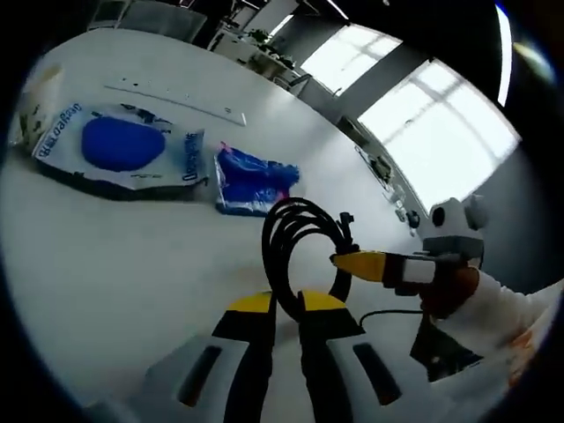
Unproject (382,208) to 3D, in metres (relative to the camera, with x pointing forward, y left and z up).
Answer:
(0.736, -0.415, 0.005)

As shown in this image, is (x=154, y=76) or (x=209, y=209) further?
(x=154, y=76)

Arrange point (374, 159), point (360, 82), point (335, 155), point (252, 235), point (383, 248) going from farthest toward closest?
1. point (360, 82)
2. point (374, 159)
3. point (335, 155)
4. point (383, 248)
5. point (252, 235)

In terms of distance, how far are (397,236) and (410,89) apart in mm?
2476

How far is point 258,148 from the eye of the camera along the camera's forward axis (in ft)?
1.028

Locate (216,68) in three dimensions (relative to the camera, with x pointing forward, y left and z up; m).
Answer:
(0.433, 0.225, 0.448)

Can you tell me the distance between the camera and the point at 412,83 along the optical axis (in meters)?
1.736

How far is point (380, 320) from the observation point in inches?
10.70

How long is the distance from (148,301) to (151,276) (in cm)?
2.1

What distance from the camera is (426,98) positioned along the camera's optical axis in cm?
162.1

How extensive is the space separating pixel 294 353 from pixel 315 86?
4.738 ft

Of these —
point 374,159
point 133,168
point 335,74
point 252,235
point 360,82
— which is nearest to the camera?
point 133,168

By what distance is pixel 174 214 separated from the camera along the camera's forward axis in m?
0.149

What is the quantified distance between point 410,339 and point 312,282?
0.387m

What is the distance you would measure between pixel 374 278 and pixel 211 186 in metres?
0.191

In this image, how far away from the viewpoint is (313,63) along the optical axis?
3.105 meters

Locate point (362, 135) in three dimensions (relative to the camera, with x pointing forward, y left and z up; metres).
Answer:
(2.137, -0.971, 0.961)

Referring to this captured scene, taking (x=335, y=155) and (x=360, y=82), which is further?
(x=360, y=82)

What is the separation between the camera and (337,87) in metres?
2.708

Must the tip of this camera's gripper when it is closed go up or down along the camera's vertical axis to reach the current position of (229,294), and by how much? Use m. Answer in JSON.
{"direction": "down", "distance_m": 0.024}

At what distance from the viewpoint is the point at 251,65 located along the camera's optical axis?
3.466m

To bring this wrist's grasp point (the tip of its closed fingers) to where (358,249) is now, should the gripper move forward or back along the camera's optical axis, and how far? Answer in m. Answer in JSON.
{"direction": "forward", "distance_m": 0.039}

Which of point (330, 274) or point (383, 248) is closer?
point (330, 274)

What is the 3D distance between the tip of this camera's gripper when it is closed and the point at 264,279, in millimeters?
61

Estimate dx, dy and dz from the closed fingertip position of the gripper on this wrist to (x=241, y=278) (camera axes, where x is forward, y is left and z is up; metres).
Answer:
(0.038, 0.041, -0.013)

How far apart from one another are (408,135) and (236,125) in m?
2.402

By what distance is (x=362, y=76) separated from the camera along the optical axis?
2.274 metres
